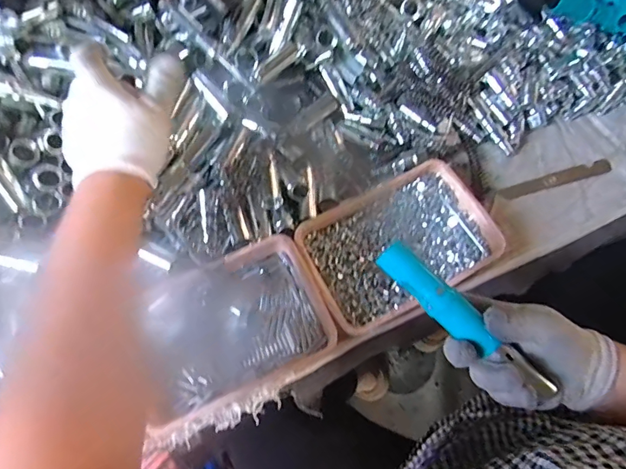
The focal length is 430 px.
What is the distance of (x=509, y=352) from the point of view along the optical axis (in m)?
0.345

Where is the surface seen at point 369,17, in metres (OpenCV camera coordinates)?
(0.069, -0.266, 0.523)

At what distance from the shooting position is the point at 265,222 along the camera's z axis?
48.4 cm

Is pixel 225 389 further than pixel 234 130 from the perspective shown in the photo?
No

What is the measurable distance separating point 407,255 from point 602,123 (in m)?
0.399

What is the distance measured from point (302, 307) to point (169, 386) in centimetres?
15.1

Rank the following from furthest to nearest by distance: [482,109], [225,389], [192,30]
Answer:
1. [482,109]
2. [192,30]
3. [225,389]

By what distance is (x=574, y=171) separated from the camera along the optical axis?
1.738ft

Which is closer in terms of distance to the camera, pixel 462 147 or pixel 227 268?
pixel 227 268

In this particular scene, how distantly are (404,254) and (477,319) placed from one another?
79 millimetres

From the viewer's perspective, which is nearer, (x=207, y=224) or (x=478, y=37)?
(x=207, y=224)

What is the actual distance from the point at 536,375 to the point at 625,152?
363mm

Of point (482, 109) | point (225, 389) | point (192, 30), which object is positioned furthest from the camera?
point (482, 109)

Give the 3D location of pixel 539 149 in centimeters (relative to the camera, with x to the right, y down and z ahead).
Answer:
(29.4, -11.0, 54.1)

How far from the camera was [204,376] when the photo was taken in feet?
1.439

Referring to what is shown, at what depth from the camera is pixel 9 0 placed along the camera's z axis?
1.439 ft

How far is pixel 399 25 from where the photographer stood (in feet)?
1.743

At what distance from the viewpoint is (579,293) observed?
0.690 m

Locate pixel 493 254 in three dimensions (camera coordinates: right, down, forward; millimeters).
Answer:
(196, 22, 457)

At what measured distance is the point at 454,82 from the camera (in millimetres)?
513

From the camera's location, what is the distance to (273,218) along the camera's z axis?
1.585ft

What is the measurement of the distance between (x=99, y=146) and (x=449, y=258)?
35.4 cm

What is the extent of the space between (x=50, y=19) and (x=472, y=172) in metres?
0.500
